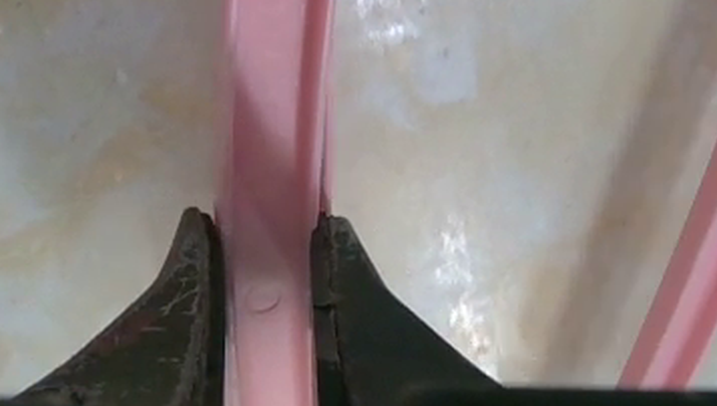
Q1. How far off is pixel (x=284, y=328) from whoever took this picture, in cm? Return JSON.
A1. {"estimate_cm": 15.5}

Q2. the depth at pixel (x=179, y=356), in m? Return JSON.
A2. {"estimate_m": 0.088}

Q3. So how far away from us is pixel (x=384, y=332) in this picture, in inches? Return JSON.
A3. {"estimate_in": 3.7}

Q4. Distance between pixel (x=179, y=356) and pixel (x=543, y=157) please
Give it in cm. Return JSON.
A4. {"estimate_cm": 10.7}

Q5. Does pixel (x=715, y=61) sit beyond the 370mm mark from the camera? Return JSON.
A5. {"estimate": false}

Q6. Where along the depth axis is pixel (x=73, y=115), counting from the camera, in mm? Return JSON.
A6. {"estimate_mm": 144}

